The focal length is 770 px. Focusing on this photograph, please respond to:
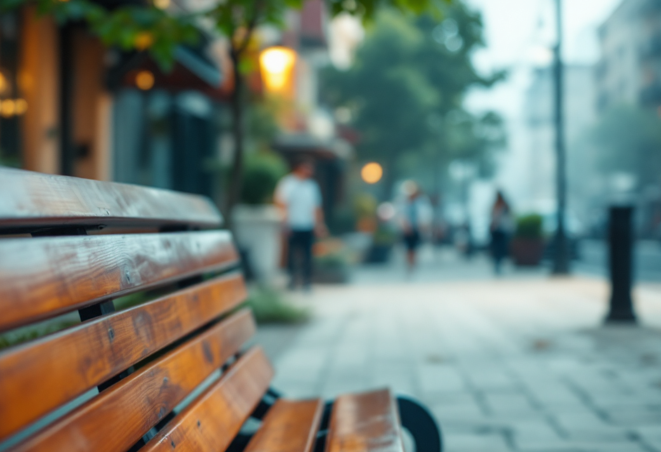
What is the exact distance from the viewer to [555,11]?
14.6 meters

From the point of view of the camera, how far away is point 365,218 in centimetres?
2701

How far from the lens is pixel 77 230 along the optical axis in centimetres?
144

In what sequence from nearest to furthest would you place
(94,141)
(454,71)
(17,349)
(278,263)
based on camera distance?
(17,349), (94,141), (278,263), (454,71)

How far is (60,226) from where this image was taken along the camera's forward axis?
134 cm

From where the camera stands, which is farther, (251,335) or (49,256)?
(251,335)

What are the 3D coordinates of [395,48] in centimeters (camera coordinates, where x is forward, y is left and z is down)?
(3344, -282, -772)

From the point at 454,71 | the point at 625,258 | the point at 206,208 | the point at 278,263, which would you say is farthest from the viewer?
the point at 454,71

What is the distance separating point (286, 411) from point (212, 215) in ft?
2.50

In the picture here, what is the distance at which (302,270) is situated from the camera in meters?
12.7

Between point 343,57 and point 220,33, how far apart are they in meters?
40.1

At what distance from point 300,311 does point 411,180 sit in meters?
60.2

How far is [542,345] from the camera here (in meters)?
6.30

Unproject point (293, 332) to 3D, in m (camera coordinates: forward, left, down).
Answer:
(7.41, 0.36, 1.02)

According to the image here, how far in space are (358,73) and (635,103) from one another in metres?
33.0

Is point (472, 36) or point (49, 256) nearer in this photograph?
point (49, 256)

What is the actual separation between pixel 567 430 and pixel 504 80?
3203 centimetres

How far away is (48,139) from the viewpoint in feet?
30.3

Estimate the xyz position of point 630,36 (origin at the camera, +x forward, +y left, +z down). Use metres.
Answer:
(61.43, -23.90, -15.12)

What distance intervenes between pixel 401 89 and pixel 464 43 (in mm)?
3642

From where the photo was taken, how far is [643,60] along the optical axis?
5829cm

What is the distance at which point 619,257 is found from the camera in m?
7.46

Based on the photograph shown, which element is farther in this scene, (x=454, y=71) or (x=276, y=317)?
(x=454, y=71)
